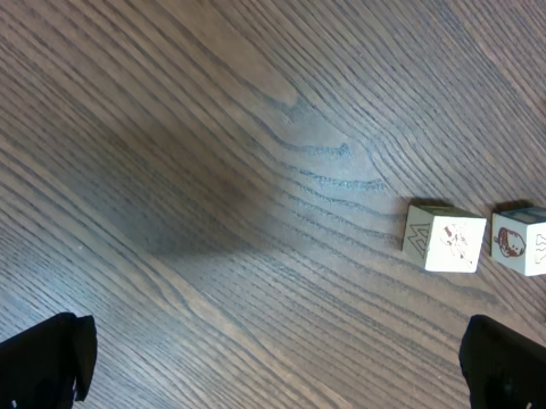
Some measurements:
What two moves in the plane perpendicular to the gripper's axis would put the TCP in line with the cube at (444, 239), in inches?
3.8 inches to the right, then 1.2 inches down
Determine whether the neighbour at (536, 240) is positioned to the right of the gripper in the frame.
yes
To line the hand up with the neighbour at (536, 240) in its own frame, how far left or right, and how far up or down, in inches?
5.9 inches to the right, then 1.3 inches down
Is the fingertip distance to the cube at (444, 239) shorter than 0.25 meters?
yes
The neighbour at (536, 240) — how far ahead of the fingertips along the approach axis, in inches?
approximately 4.0 inches
